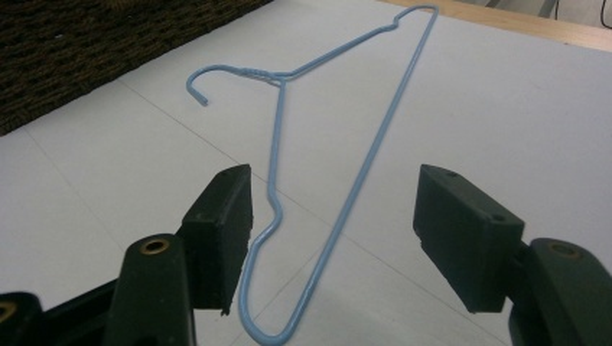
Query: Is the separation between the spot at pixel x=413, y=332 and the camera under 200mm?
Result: Yes
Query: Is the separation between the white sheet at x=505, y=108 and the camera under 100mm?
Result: No
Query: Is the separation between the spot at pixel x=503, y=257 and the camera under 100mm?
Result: Yes
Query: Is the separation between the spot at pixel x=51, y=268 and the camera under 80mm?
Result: No
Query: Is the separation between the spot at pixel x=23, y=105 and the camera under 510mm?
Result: Yes
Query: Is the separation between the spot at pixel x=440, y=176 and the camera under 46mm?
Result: No
